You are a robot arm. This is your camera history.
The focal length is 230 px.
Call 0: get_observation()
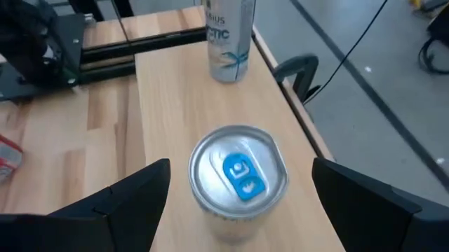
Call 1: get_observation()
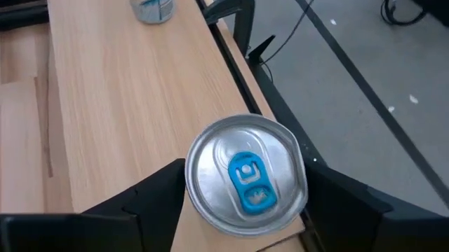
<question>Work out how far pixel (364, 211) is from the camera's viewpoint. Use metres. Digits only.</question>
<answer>0.063</answer>
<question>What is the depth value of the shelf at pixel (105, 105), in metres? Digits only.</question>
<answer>0.254</answer>
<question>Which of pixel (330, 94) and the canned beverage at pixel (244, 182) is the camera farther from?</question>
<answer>pixel (330, 94)</answer>
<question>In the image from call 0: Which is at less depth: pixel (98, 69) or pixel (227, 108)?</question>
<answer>pixel (227, 108)</answer>
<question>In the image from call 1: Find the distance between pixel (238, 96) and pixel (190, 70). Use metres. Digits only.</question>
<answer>0.068</answer>
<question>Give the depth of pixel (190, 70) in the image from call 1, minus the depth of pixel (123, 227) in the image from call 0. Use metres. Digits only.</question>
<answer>0.211</answer>
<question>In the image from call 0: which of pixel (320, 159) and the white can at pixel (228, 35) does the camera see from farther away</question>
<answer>white can at pixel (228, 35)</answer>
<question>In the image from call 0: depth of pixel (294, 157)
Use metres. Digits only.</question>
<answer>0.266</answer>
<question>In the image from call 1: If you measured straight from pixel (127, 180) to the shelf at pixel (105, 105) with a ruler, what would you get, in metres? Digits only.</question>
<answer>0.092</answer>
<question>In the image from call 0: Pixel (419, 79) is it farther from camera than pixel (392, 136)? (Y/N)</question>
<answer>Y</answer>
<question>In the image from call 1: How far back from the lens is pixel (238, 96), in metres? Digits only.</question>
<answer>0.264</answer>
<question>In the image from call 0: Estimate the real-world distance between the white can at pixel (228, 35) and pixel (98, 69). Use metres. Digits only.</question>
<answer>0.261</answer>
